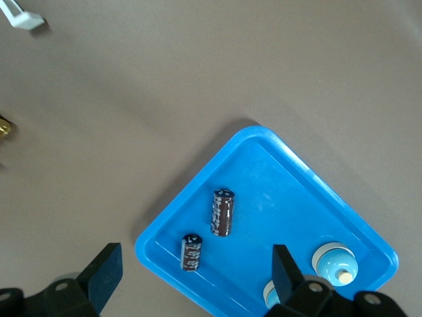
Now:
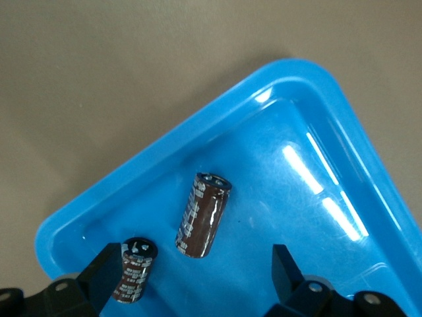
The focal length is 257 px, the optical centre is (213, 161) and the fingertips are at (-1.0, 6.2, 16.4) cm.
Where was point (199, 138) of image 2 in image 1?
[212, 174]
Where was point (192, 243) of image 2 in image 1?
[221, 229]
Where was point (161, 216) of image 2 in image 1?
[199, 219]
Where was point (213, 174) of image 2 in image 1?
[223, 189]
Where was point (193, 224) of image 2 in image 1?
[219, 219]
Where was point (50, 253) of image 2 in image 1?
[145, 255]
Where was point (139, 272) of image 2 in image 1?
[196, 252]
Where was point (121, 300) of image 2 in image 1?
[189, 270]
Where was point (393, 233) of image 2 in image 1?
[326, 200]
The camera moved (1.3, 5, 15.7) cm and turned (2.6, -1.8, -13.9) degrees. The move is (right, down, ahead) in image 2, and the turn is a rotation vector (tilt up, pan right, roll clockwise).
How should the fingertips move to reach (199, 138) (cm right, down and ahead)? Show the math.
In image 1: (212, 174)
Lens distortion: small
Without the rotation = (212, 174) rotated by (-2.6, 1.8, 13.9) degrees = (215, 186)
Disparity in y = 186 - 138 = 48 px
Pixels from centre = 186 - 161 = 25 px
Depth = (focal length × move down - pixels from centre × move ahead) / disparity = (257 × 5 - 25 × 15.7) / 48 = (1285 - 392.5) / 48 = 892.5 / 48 = 18.6 cm
Right of the camera = (x - centre x) × depth / focal length = (199 - 213) × 18.6 / 257 = -1.0 cm
Down from the camera = (y - centre y) × depth / focal length = (138 - 161) × 18.6 / 257 = -1.7 cm
Offset = (right, down, depth) - fingertips = (-1.0, -1.7, 18.6) - (-1.0, 6.2, 16.4) = (0.0, -7.9, 2.2) cm
Would the fingertips close on that exact spot? no
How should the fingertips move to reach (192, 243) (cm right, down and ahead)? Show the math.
In image 1: (221, 229)
Lens distortion: small
Without the rotation = (221, 229) rotated by (-2.6, 1.8, 13.9) degrees = (211, 242)
Disparity in x = 211 - 192 = 19 px
Pixels from centre = 211 - 213 = -2 px
Depth = (focal length × move right - pixels from centre × move ahead) / disparity = (257 × 1.3 - (-2) × 15.7) / 19 = (334.1 - (-31.4)) / 19 = 365.5 / 19 = 19.2 cm
Right of the camera = (x - centre x) × depth / focal length = (192 - 213) × 19.2 / 257 = -1.6 cm
Down from the camera = (y - centre y) × depth / focal length = (243 - 161) × 19.2 / 257 = 6.1 cm
Offset = (right, down, depth) - fingertips = (-1.6, 6.1, 19.2) - (-1.0, 6.2, 16.4) = (-0.6, -0.1, 2.8) cm
Would the fingertips close on that exact spot? no
